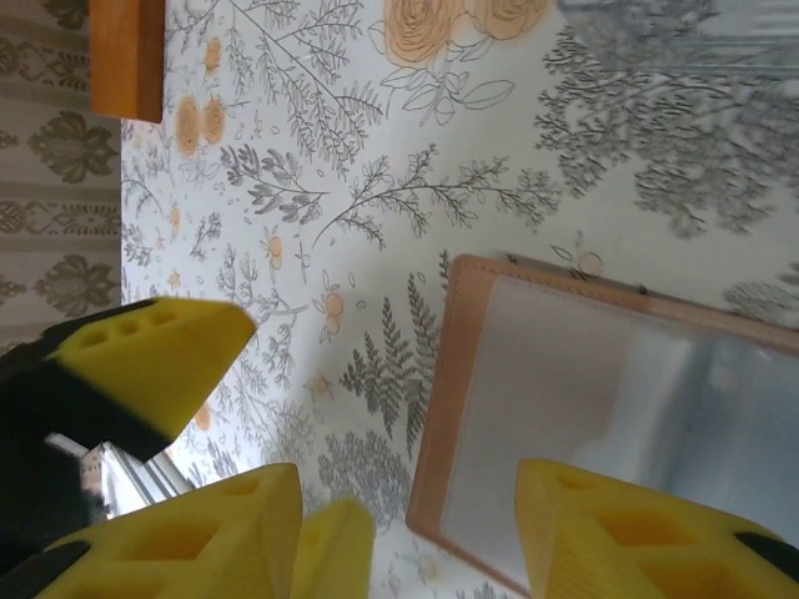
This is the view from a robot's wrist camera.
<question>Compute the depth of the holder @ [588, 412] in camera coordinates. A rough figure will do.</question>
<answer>149 mm</answer>
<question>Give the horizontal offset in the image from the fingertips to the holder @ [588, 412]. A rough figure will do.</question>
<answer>right by 56 mm</answer>
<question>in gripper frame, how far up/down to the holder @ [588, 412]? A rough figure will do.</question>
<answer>down by 23 mm</answer>
